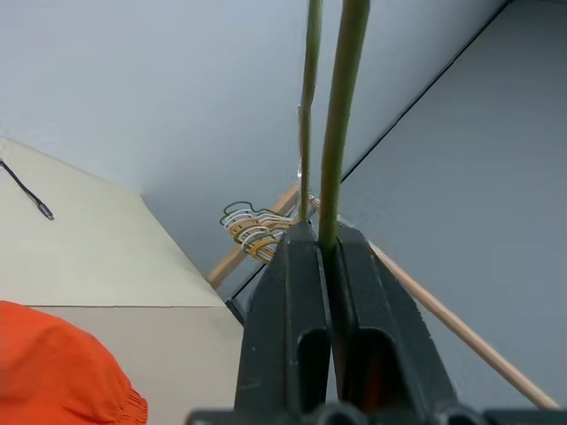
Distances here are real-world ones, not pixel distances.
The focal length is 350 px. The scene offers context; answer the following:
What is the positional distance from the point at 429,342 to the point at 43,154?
0.714 meters

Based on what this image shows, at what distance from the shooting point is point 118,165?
730mm

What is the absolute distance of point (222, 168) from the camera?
96.3cm

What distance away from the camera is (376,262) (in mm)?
74

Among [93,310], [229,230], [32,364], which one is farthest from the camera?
[229,230]

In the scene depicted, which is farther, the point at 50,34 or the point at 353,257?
the point at 50,34

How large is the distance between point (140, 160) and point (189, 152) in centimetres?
12.2

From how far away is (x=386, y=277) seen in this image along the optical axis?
71 mm

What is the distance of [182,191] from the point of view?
913 millimetres

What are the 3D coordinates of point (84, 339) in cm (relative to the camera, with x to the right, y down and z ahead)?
(-15.3, 9.9, 26.9)

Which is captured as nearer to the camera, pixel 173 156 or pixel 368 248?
pixel 368 248

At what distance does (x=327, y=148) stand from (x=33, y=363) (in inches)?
10.71

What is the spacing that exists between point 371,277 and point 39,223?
1.784 feet

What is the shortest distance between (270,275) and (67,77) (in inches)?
24.91

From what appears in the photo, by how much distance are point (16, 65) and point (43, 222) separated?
9.10 inches

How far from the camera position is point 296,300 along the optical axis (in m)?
0.064

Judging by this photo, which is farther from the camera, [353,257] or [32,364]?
[32,364]

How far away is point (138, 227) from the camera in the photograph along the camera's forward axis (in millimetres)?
776

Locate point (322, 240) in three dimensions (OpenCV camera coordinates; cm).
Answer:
(0.9, 0.6, 7.9)

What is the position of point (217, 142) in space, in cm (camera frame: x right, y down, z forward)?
(-16.2, -18.0, 88.5)

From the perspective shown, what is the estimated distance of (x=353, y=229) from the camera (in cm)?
8.2

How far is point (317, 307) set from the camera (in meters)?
0.063

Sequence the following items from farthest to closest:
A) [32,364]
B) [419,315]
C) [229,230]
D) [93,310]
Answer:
1. [229,230]
2. [93,310]
3. [32,364]
4. [419,315]
